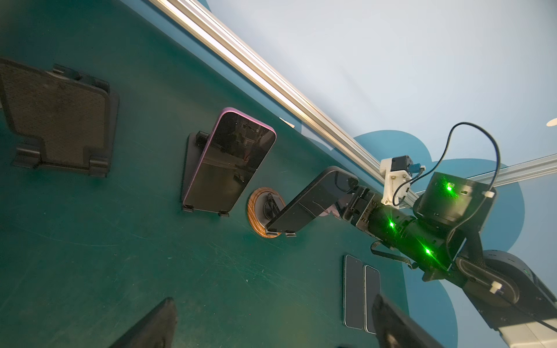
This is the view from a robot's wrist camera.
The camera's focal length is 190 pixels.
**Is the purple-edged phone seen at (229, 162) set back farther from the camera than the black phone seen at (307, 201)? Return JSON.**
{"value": false}

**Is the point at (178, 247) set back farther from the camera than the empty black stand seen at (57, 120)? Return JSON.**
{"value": true}

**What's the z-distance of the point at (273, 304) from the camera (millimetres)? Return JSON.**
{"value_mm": 332}

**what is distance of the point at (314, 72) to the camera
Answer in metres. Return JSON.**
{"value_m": 0.385}

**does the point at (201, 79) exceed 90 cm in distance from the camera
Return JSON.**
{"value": false}

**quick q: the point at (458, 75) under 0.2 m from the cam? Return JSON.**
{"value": false}

